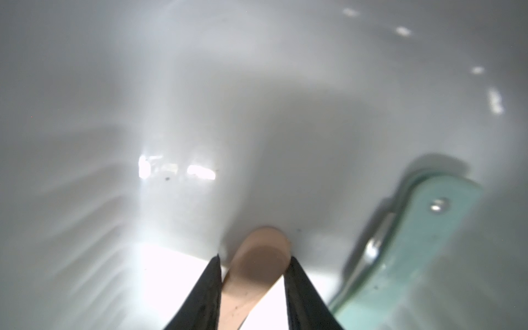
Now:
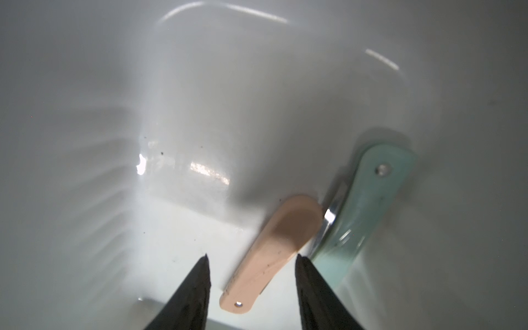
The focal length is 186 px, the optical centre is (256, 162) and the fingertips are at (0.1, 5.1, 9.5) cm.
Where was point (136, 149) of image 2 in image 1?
[134, 172]
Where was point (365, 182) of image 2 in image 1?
[415, 219]
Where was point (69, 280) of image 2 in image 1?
out of view
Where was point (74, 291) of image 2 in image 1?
out of view
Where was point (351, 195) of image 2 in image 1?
[400, 234]
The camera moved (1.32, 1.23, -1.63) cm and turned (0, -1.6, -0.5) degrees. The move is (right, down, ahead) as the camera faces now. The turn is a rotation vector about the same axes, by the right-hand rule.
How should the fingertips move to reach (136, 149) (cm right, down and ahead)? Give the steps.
Match in image 1: (134, 172)
Lens distortion: small
With the camera's turn undone = (134, 172) rotated by (0, 1.6, 0.5) degrees = (141, 171)
Parallax in y = 171 - 149 = 22 px
Pixels from centre = 171 - 162 = 9 px
Depth = (focal length × move down - pixels from centre × move ahead) / parallax = (186 × 1.23 - 9 × (-1.63)) / 22 = (228.78 - (-14.67)) / 22 = 243.45 / 22 = 11.1 cm
Right of the camera = (x - centre x) × depth / focal length = (136 - 256) × 11.1 / 186 = -7.2 cm
Down from the camera = (y - centre y) × depth / focal length = (149 - 162) × 11.1 / 186 = -0.8 cm
From the fingertips = (right, down, depth) - fingertips = (-7.2, -0.8, 11.1) - (0.1, 5.1, 9.5) = (-7.3, -5.9, 1.6) cm
Between the fingers? no
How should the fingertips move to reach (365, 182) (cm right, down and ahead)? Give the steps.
Match in image 1: (415, 219)
Lens distortion: small
With the camera's turn undone = (415, 219) rotated by (0, 1.6, 0.5) degrees = (424, 222)
Parallax in x = 424 - 365 = 59 px
Pixels from centre = 424 - 256 = 168 px
Depth = (focal length × move right - pixels from centre × move ahead) / parallax = (186 × 1.32 - 168 × (-1.63)) / 59 = (245.52 - (-273.84)) / 59 = 519.36 / 59 = 8.8 cm
Right of the camera = (x - centre x) × depth / focal length = (365 - 256) × 8.8 / 186 = 5.2 cm
Down from the camera = (y - centre y) × depth / focal length = (182 - 162) × 8.8 / 186 = 0.9 cm
From the fingertips = (right, down, depth) - fingertips = (5.2, 0.9, 8.8) - (0.1, 5.1, 9.5) = (5.1, -4.2, -0.7) cm
Between the fingers? no
